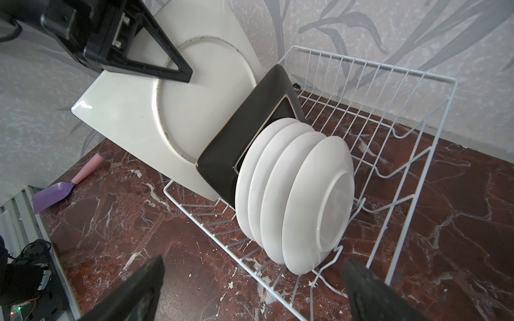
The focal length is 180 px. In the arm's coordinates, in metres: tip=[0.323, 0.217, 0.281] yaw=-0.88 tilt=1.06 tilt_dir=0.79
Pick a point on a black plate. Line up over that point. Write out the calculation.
Black plate: pixel (272, 103)
Where the gripper would land: (276, 281)
Gap right in the image ≈ 0.022 m, ignoring height (the point only appears left of the landing spot because of the viewpoint)
Gap up in the image ≈ 0.200 m
Image right, in the arm's axes = (cos(yaw), sin(yaw)) = (cos(-0.88), sin(-0.88)) = (0.637, -0.771)
Image up, in the arm's axes = (-sin(yaw), cos(yaw)) = (0.771, 0.637)
Move = gap right × image right + gap up × image up = 0.022 × (0.637, -0.771) + 0.200 × (0.771, 0.637) = (0.168, 0.110) m
New position = tip + move = (0.323, 0.217) + (0.168, 0.110) = (0.491, 0.327) m
Length of the move = √(0.168² + 0.110²) = 0.201 m
Already lined up (within 0.02 m)? 0.201 ≥ 0.02, so no
